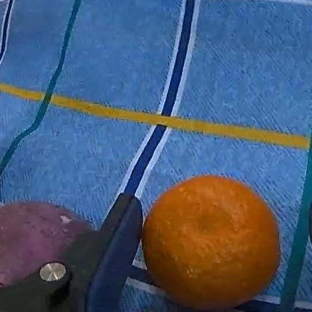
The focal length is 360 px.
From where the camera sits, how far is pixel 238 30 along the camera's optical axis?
18.0 centimetres

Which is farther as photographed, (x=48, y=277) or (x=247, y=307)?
(x=247, y=307)

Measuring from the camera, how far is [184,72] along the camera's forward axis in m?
0.191

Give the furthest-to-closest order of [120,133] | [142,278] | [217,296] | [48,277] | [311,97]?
1. [120,133]
2. [311,97]
3. [142,278]
4. [217,296]
5. [48,277]

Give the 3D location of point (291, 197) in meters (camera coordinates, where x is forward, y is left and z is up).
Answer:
(0.144, -0.056, -0.019)

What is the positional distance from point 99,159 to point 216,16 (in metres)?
0.099

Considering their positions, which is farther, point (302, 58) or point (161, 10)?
point (161, 10)

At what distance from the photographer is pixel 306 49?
16.5cm

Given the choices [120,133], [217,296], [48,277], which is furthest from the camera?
[120,133]

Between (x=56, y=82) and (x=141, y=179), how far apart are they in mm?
93

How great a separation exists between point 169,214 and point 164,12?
129 millimetres

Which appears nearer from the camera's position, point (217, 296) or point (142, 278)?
point (217, 296)

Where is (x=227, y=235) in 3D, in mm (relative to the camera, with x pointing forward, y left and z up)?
(107, -21, -25)

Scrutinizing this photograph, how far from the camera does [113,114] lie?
0.197 metres

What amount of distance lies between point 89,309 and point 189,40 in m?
0.156

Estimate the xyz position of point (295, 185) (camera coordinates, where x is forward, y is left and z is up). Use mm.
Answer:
(147, -59, -14)

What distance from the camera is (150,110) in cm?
19.2

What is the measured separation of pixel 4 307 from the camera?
74 millimetres

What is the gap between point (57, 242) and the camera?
10.9 centimetres

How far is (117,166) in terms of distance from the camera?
17.5 centimetres

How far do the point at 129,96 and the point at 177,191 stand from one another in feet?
0.303

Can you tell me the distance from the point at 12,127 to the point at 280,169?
0.156 meters

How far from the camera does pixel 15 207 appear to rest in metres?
0.120
